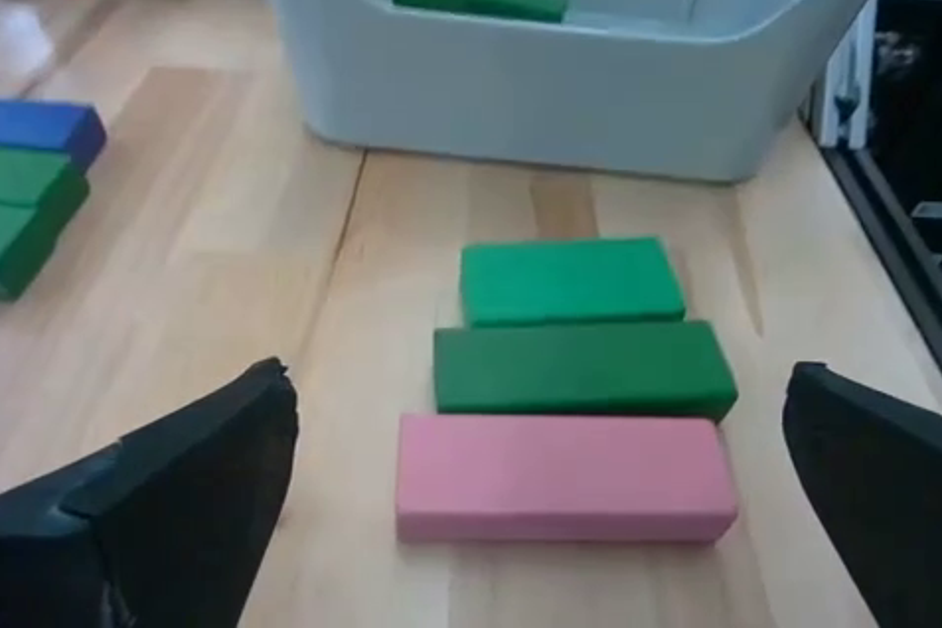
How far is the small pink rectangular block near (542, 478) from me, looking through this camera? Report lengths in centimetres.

Estimated at 14.1 centimetres.

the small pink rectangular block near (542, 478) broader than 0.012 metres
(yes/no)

yes

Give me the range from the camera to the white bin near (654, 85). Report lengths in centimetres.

Around 20.4 centimetres.

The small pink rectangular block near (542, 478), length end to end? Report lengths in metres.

I'd guess 0.074 metres.

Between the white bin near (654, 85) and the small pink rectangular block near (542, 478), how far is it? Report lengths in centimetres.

That's roughly 13.0 centimetres.

